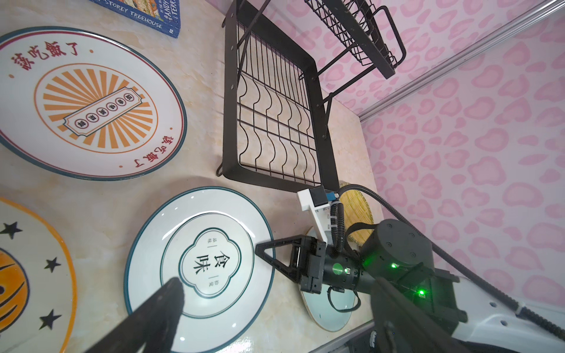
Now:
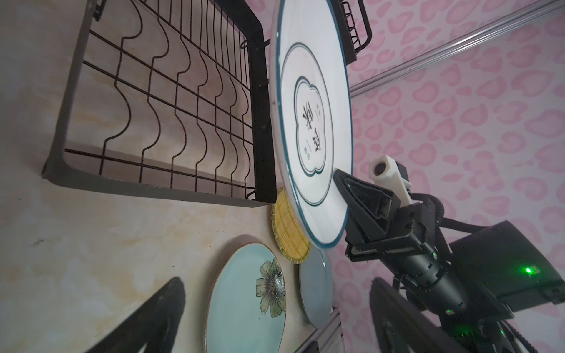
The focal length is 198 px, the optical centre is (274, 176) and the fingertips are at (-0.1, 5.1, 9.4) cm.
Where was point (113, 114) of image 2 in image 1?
[240, 140]
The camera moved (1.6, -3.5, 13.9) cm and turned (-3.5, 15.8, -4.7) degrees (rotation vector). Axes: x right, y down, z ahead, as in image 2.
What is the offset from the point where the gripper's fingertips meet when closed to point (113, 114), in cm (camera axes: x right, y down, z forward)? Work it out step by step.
Same point in image 1: (240, 140)
Lens distortion: small
With the camera's turn undone = (240, 140) rotated by (3.5, -15.8, 4.7) degrees = (183, 118)
Parallax in x = 183 - 113 = 70 px
Pixels from centre = 183 - 274 = -91 px
Depth = (focal length * move right - pixels from centre * move ahead) / parallax = (198 * 1.6 - (-91) * 13.9) / 70 = (316.8 - (-1264.9)) / 70 = 1581.7 / 70 = 22.6 cm
Right of the camera ~ -18.5 cm
Down from the camera ~ -6.6 cm
Offset = (right, down, depth) - fingertips = (-18.5, -6.6, 22.6) - (-0.1, 5.1, 9.4) = (-18.4, -11.7, 13.2) cm
If I closed now, would that point be between the fingertips? no
